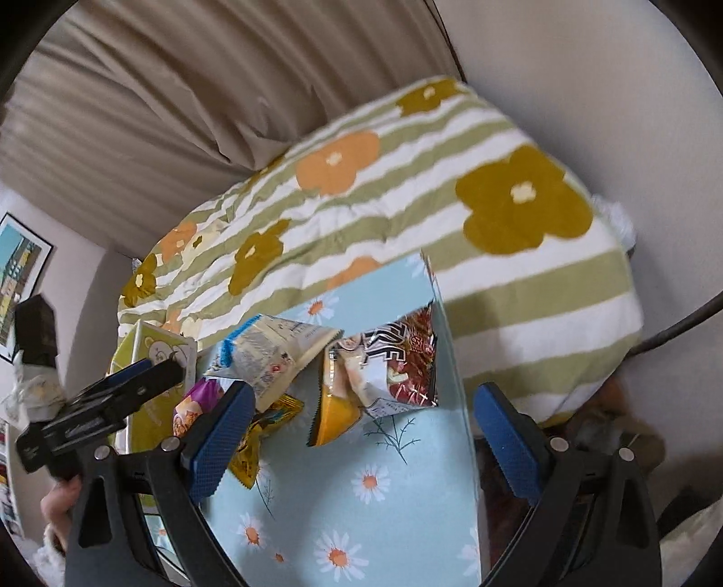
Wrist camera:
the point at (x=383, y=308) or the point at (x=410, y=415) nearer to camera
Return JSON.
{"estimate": "point at (x=410, y=415)"}
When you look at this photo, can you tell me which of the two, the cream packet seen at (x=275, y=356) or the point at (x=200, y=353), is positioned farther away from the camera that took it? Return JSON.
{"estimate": "point at (x=200, y=353)"}
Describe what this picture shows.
A gripper with blue pads reaches over a light blue daisy-patterned surface holding several crumpled snack wrappers, beside a bed with a striped, flowered cover and a beige curtain behind it.
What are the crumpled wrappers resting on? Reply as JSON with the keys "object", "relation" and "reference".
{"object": "crumpled wrappers", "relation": "on", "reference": "light blue surface with a daisy pattern"}
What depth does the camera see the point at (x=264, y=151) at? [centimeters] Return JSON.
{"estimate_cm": 90.4}
